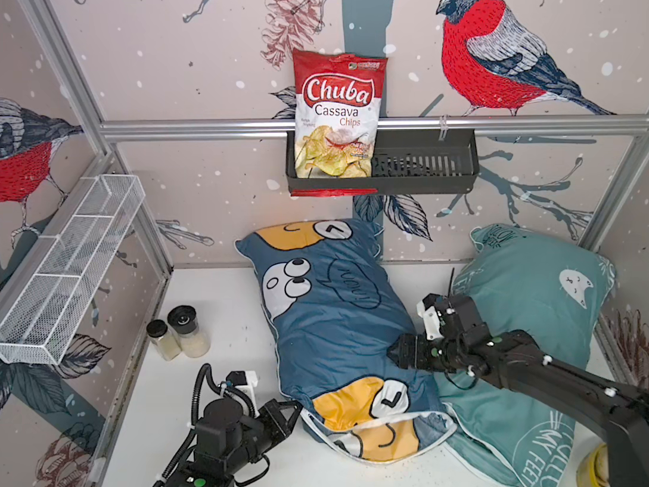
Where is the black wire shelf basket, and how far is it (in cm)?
(387, 161), 107.8 cm
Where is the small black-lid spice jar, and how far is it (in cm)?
(157, 329), 97.5 cm
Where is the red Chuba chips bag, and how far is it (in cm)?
(340, 98), 84.2 cm
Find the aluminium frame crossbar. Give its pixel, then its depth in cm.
(615, 127), 95.3 cm
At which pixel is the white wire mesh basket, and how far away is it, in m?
(67, 263), 0.806 m
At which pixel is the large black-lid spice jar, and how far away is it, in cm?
(182, 318), 97.1 cm
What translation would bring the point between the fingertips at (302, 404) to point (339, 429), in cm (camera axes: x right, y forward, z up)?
6.9, 1.7, -5.2
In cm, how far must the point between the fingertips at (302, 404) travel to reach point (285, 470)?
16.4
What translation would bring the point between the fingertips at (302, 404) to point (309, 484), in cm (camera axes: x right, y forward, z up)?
1.0, 3.9, -16.8
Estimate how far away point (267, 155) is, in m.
1.03
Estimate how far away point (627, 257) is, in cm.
110.6
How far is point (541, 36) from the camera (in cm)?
84.3
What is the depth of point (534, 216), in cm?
117.4
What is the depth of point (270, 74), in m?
0.89
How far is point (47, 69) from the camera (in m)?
0.82
